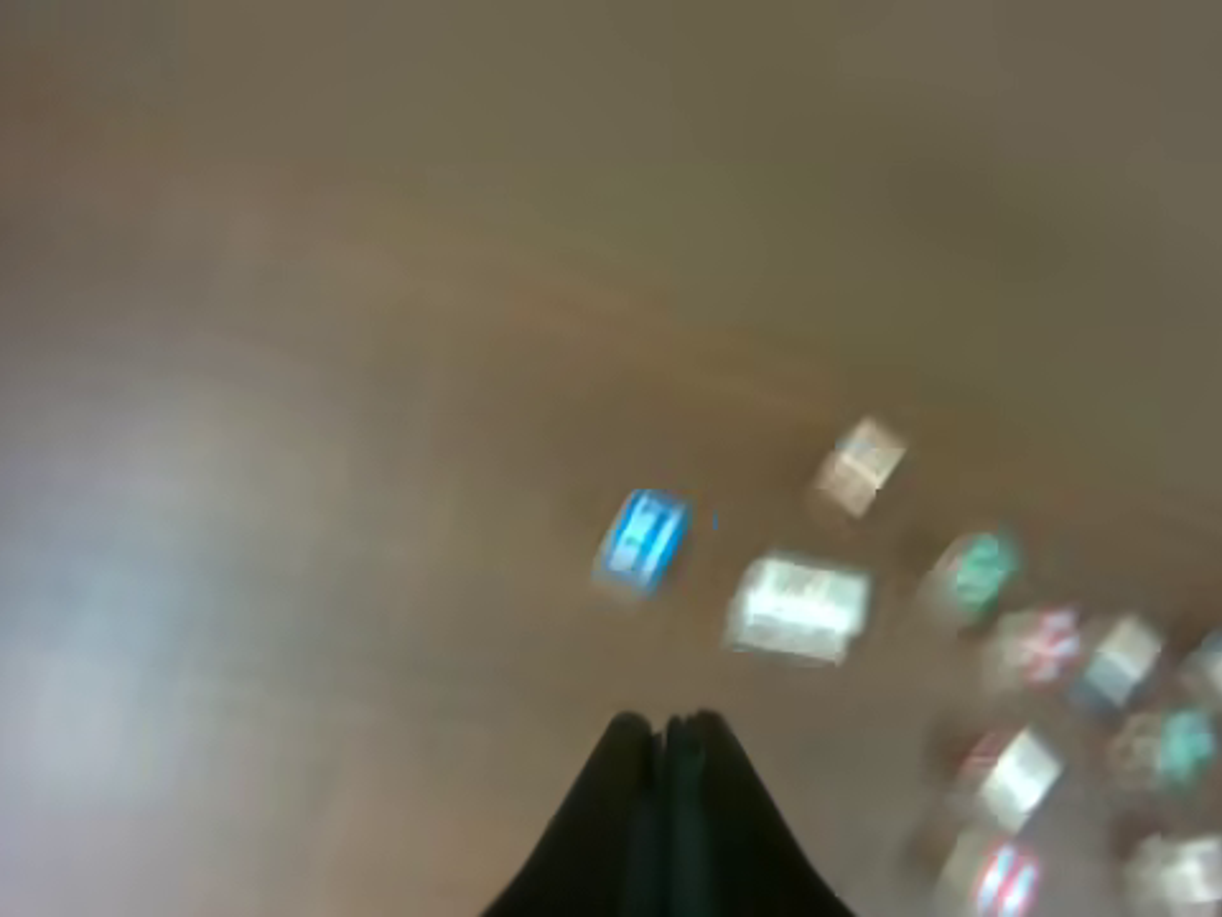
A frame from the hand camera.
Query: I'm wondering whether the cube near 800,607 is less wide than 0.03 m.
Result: no
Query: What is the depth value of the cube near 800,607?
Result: around 0.420 m
